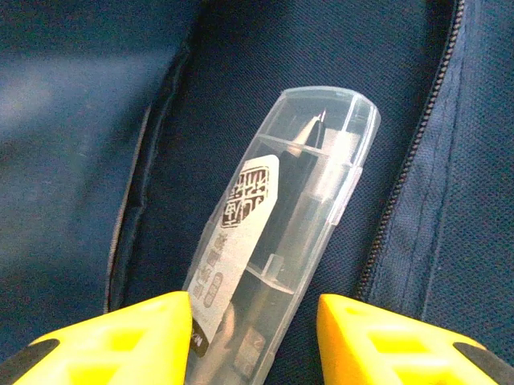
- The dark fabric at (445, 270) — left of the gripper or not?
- Nope
